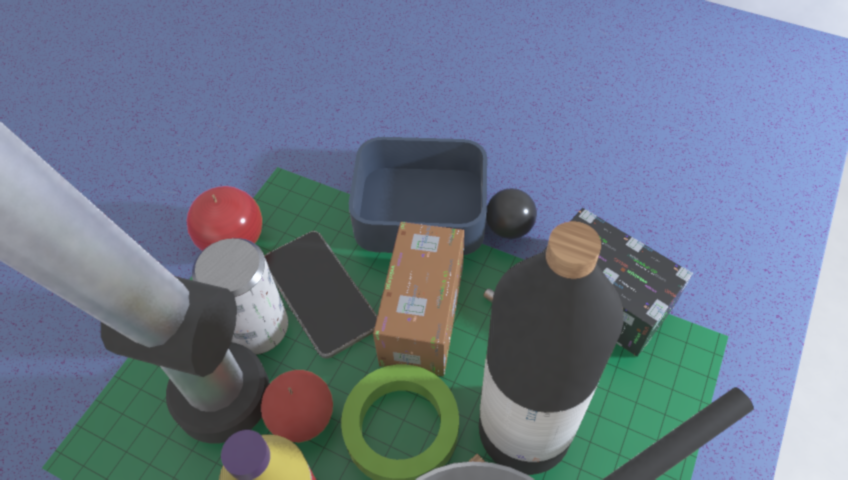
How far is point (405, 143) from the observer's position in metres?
0.81

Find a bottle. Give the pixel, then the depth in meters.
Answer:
(547, 350), 0.440 meters

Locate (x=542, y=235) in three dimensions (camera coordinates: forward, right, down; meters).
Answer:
(0.788, 0.134, -0.005)

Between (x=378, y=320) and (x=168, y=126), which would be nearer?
(x=378, y=320)

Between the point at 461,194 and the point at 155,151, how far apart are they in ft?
1.28

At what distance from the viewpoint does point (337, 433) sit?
0.66 metres

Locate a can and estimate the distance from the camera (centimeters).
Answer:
(249,289), 61.8 centimeters

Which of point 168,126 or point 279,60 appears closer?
point 168,126

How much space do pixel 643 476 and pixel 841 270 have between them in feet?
4.12

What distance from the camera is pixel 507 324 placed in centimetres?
45.3

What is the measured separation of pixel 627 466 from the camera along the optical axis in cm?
53.6

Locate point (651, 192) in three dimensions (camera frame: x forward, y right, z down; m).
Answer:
(0.819, 0.268, -0.056)

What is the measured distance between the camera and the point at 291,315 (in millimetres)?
736

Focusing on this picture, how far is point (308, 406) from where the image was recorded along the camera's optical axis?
2.032 feet

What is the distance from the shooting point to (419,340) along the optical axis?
2.085 feet

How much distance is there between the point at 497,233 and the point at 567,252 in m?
0.36

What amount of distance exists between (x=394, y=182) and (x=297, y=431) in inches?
13.01

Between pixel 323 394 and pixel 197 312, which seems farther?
pixel 323 394

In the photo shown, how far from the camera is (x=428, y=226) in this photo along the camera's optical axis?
70.8 cm
